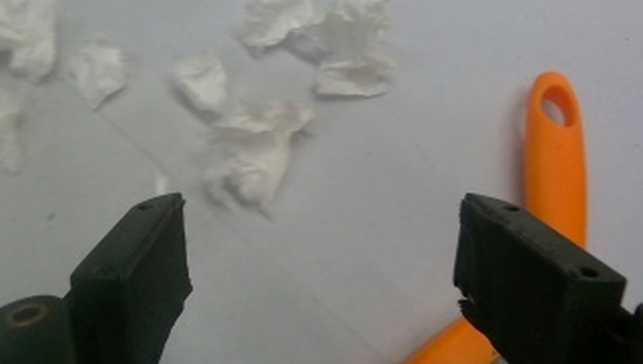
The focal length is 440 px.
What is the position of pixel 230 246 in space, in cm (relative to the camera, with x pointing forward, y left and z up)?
(17.2, 3.7, -2.6)

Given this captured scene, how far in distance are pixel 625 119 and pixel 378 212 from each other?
13.9 centimetres

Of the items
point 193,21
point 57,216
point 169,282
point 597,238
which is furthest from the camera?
point 193,21

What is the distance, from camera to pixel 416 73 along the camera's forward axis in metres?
0.230

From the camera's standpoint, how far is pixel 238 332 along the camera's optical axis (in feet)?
0.511

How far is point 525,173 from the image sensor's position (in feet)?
0.643

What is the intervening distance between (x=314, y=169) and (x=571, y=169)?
0.107 meters

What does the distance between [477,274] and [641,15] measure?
0.852ft

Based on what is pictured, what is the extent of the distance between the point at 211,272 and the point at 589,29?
9.68 inches

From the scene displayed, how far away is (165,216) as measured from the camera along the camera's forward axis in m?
0.086

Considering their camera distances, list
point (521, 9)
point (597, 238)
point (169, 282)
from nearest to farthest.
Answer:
1. point (169, 282)
2. point (597, 238)
3. point (521, 9)

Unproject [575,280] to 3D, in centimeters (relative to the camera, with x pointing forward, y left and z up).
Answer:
(6.9, -3.8, -1.5)

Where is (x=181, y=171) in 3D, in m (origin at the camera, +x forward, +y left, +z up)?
(0.187, 0.061, 0.004)

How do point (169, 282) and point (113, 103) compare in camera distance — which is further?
point (113, 103)

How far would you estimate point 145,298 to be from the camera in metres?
0.072

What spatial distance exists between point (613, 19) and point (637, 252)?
14.8 centimetres

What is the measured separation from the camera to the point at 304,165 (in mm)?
195

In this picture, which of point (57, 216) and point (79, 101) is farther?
point (79, 101)

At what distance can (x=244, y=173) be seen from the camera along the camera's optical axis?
18.0 cm

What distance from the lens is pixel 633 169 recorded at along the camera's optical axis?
0.214 meters

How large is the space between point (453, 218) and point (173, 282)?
13.5 cm

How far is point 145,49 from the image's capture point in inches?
8.63
